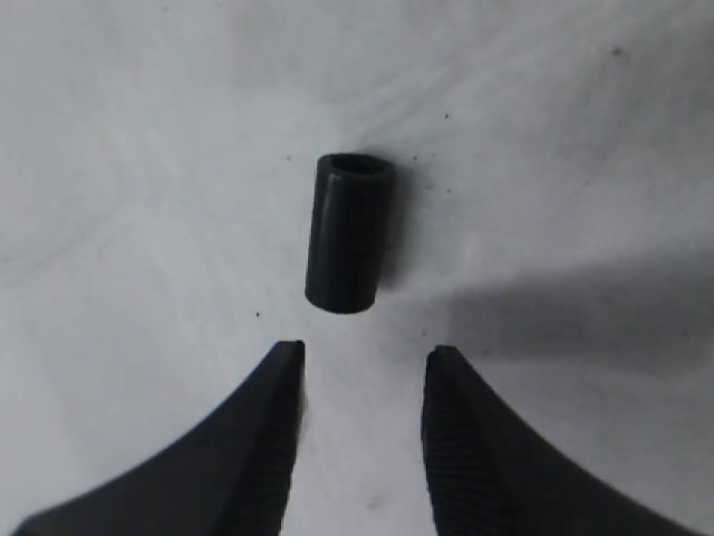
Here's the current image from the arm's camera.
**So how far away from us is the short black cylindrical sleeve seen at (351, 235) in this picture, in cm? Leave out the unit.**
12.2

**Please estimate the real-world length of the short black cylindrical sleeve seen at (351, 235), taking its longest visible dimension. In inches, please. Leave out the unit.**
1.5

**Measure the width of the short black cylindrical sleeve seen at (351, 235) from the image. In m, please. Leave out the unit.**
0.018

